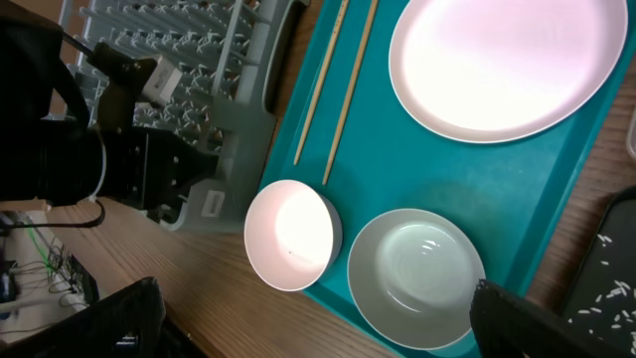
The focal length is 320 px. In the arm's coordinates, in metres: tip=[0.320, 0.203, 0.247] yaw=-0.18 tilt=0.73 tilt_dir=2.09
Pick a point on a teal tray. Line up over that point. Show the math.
Teal tray: at (498, 187)
Spot straight below the gripper: (443, 239)
Offset right in the image ≈ 0.048 m
Offset up in the image ≈ 0.049 m
Image right, in the arm's axes = (cos(yaw), sin(yaw)) = (cos(-0.18), sin(-0.18)) = (0.984, -0.179)
Image up, in the arm's axes = (-sin(yaw), cos(yaw)) = (0.179, 0.984)
Move = offset right × image right + offset up × image up = 0.048 × (0.984, -0.179) + 0.049 × (0.179, 0.984) = (0.056, 0.040) m
Target = tip + move = (0.320, 0.203) + (0.056, 0.040) = (0.376, 0.243) m
Length of the move = √(0.056² + 0.040²) = 0.069 m
Lined up before the move (within 0.02 m)? 0.069 ≥ 0.02, so no
